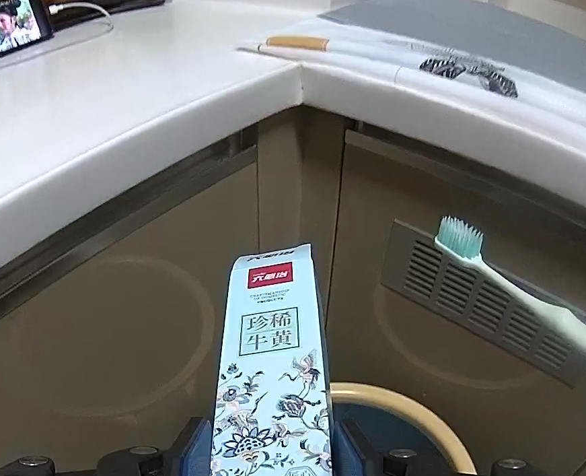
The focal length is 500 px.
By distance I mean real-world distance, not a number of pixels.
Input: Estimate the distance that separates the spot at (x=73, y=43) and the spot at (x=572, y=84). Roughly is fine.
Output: It's about 0.56 m.
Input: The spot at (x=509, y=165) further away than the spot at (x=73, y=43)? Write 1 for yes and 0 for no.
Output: 0
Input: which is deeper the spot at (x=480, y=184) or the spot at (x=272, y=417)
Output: The farther one is the spot at (x=480, y=184).
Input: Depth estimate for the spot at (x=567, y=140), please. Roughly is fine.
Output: Approximately 0.32 m.
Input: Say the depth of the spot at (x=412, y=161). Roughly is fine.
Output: Its depth is about 0.43 m.
